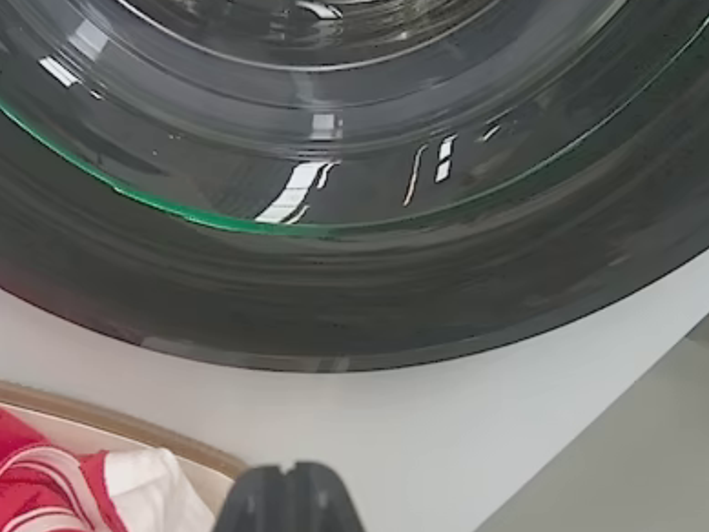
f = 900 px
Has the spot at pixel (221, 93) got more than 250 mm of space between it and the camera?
yes

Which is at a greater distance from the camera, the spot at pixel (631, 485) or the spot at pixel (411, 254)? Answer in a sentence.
Of the spot at pixel (631, 485) and the spot at pixel (411, 254), the camera is farther from the spot at pixel (631, 485).

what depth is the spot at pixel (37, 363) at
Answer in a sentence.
The estimated depth of the spot at pixel (37, 363) from the camera is 467 mm.

